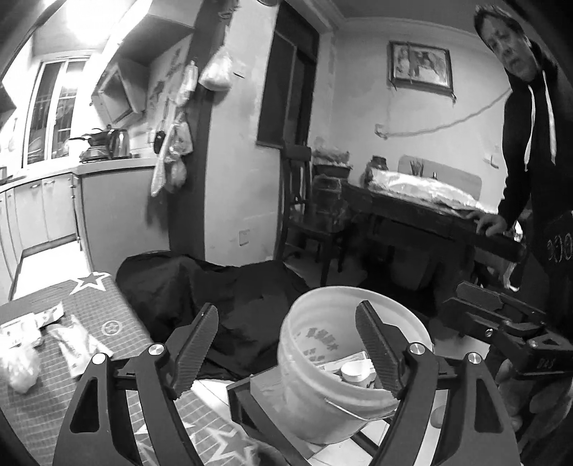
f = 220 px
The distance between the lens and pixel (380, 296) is 39.3 cm.
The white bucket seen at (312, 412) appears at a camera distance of 24.9 cm.
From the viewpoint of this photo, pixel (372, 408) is 20.0 cm away.
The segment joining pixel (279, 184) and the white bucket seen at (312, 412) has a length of 141.4 cm.
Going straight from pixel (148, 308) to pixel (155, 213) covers 58.1 cm.
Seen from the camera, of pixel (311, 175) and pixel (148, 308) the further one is pixel (311, 175).
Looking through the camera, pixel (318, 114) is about 175.5 cm away.
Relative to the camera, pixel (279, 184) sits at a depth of 150.0 cm.
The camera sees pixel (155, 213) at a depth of 106.6 cm.
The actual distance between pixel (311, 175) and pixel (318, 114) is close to 61.7 cm.
